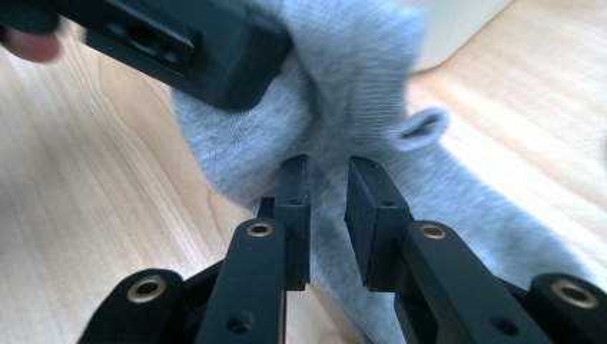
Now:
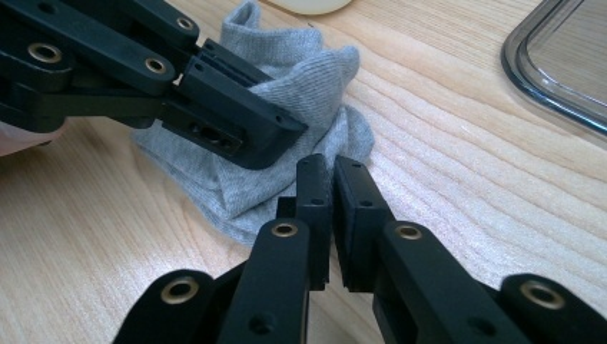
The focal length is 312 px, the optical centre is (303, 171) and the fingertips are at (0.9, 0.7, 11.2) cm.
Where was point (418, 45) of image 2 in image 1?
[520, 121]
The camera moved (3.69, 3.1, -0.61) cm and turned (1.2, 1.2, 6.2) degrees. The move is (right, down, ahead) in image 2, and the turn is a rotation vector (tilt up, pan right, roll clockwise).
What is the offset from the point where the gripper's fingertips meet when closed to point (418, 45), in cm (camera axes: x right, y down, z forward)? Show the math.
Match in image 1: (520, 121)
Lens distortion: small
Corrected for the turn = (520, 121) rotated by (-1.2, -1.2, -6.2) degrees = (503, 106)
Shift in x = 503 - 418 = 85 px
Pixels from centre = 503 - 303 = 200 px
Depth = (focal length * move right - pixels from centre * move ahead) / shift = (312 * 3.69 - 200 * (-0.61)) / 85 = (1151.28 - (-122)) / 85 = 1273.28 / 85 = 15.0 cm
Right of the camera = (x - centre x) * depth / focal length = (418 - 303) * 15.0 / 312 = 5.5 cm
Down from the camera = (y - centre y) * depth / focal length = (45 - 171) * 15.0 / 312 = -6.1 cm
Offset = (right, down, depth) - fingertips = (5.5, -6.1, 15.0) - (0.9, 0.7, 11.2) = (4.6, -6.8, 3.8) cm
Between the fingers? no
